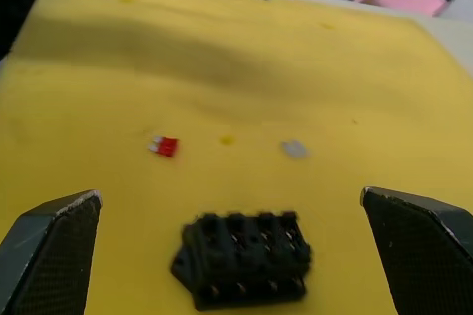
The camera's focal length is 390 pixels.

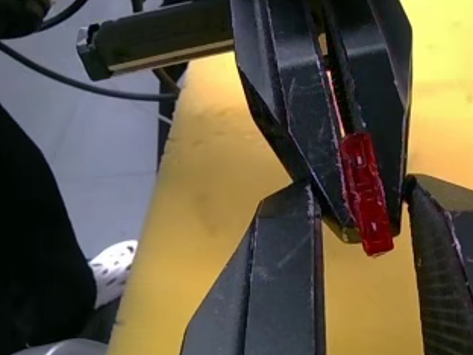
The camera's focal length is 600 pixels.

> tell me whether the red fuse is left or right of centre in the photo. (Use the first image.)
left
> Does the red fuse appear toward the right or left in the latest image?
right
